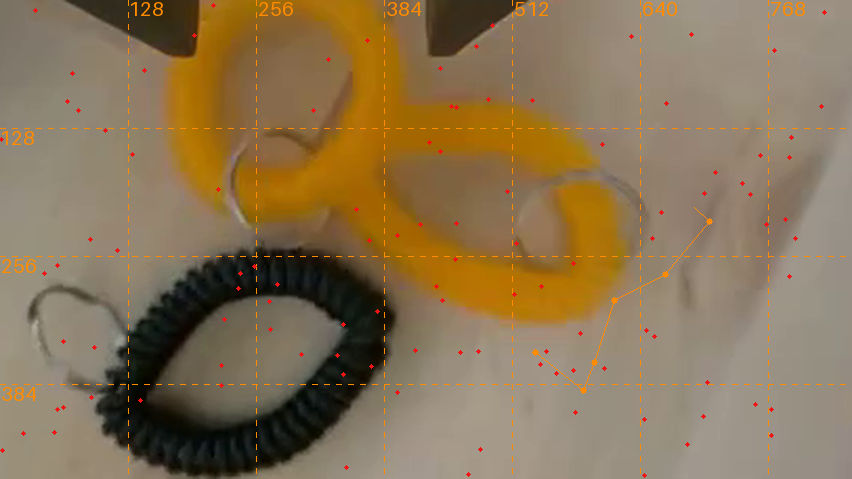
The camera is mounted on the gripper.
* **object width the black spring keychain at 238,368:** 41 mm
